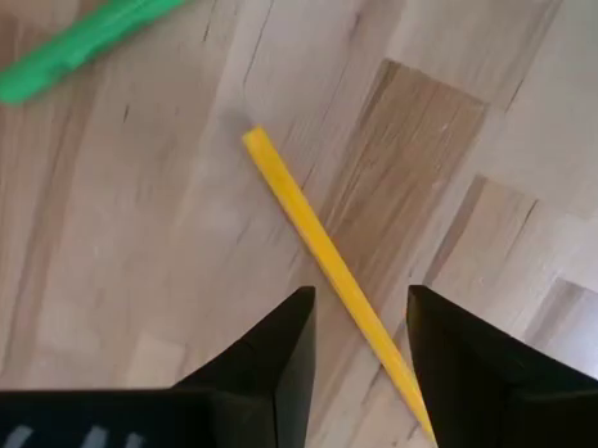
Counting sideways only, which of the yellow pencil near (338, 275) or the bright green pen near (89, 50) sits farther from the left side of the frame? the yellow pencil
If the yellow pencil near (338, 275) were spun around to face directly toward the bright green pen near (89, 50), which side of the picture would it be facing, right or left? left
